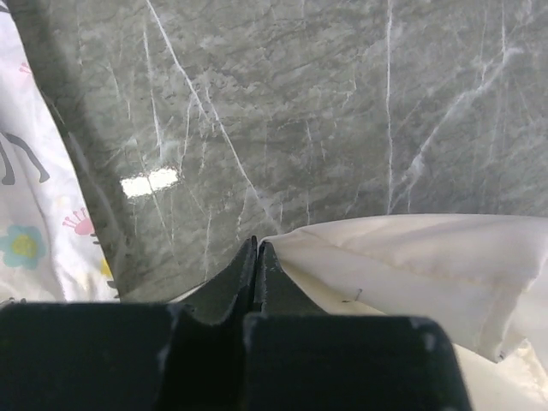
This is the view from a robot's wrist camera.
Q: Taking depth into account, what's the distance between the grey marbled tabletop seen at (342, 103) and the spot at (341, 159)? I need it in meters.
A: 0.048 meters
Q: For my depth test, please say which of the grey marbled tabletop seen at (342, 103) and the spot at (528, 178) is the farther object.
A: the spot at (528, 178)
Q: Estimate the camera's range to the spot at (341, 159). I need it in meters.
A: 0.291 meters
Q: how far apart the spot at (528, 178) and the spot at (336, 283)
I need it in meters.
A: 0.227 meters
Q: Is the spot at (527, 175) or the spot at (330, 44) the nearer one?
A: the spot at (330, 44)
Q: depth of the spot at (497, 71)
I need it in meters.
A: 0.310 meters
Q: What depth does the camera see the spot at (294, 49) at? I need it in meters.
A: 0.273 meters
